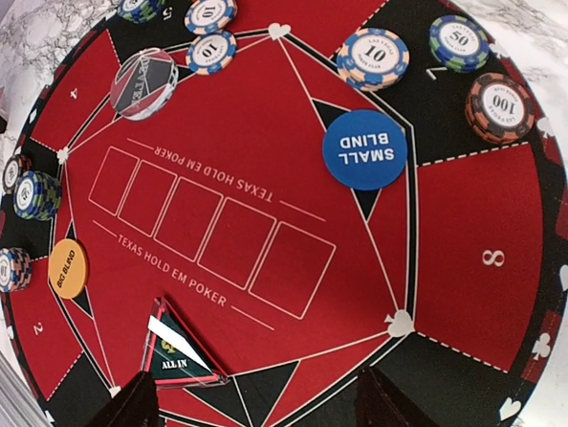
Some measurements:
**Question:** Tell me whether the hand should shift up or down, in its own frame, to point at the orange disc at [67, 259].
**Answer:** down

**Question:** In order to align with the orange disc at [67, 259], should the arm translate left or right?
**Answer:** left

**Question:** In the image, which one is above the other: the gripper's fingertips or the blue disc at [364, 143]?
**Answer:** the blue disc at [364, 143]

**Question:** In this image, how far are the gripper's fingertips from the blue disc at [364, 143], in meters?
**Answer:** 0.14

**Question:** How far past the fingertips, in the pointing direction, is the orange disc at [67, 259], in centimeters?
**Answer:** 14

